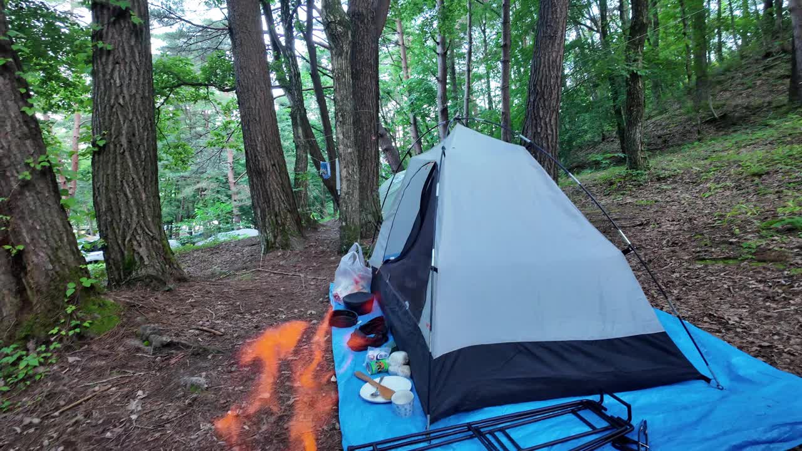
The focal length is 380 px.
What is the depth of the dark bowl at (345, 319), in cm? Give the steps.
Edge pixels: (329, 318), (358, 318)
True size across the view ≈ 27.2 cm
Apparent size = 358 - 329 = 29 px
Depth = focal length * true size / apparent size = 380 * 27.2 / 29 = 356.4 cm
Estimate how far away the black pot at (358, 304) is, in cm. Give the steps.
Edge pixels: (342, 300), (374, 300)
True size across the view ≈ 32.7 cm
Apparent size = 374 - 342 = 32 px
Depth = focal length * true size / apparent size = 380 * 32.7 / 32 = 388.3 cm
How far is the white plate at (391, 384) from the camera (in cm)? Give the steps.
Edge pixels: (363, 399), (407, 378)
True size across the view ≈ 31.8 cm
Apparent size = sqrt((407 - 363)^2 + (399 - 378)^2) = 49 px
Depth = focal length * true size / apparent size = 380 * 31.8 / 49 = 246.6 cm
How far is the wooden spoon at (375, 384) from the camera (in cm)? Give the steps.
Edge pixels: (354, 372), (391, 396)
True size across the view ≈ 28.4 cm
Apparent size = sqrt((391 - 354)^2 + (396 - 372)^2) = 44 px
Depth = focal length * true size / apparent size = 380 * 28.4 / 44 = 245.3 cm
